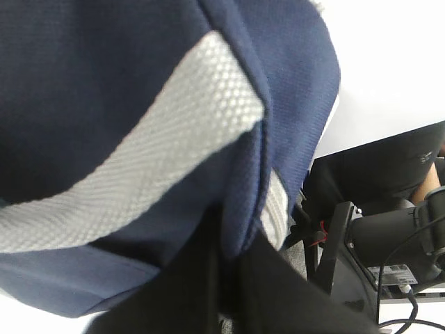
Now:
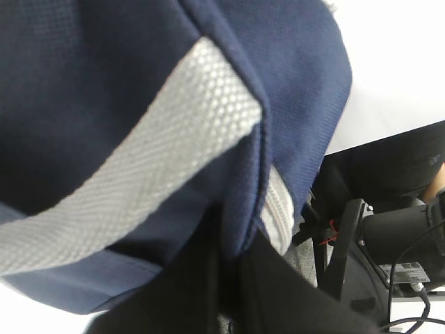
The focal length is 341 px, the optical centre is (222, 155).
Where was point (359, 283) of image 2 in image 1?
[349, 285]
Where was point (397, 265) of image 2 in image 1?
[385, 267]
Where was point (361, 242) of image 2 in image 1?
[350, 244]
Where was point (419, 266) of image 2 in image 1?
[407, 268]
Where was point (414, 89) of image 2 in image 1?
[401, 92]
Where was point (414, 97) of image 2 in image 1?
[401, 100]
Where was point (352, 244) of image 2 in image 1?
[341, 247]
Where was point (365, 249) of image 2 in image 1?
[354, 251]
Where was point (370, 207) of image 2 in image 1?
[359, 210]
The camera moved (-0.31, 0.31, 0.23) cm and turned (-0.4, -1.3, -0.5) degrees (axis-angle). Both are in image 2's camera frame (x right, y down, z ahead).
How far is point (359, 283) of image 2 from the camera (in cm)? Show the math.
Match in image 1: (349, 285)
Lens distortion: small
Corrected for the turn = (349, 285) rotated by (0.4, 1.3, 0.5) degrees = (356, 285)
Shift in x = 356 - 359 = -3 px, too small to triangulate
Depth by eye ~ 40.5 cm
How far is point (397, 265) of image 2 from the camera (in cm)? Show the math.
Match in image 1: (385, 267)
Lens distortion: small
Corrected for the turn = (385, 267) rotated by (0.4, 1.3, 0.5) degrees = (393, 267)
Shift in x = 393 - 397 = -4 px, too small to triangulate
Depth by eye ~ 42.2 cm
